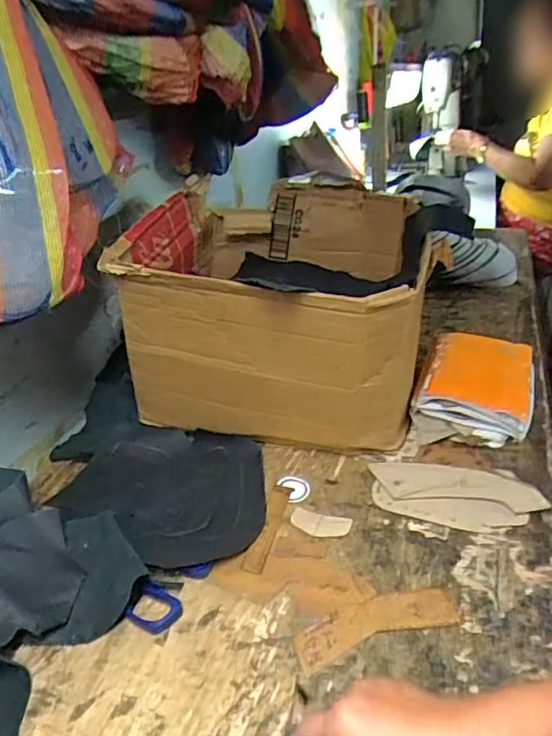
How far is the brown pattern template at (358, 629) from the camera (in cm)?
47.2
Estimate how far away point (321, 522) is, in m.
0.578
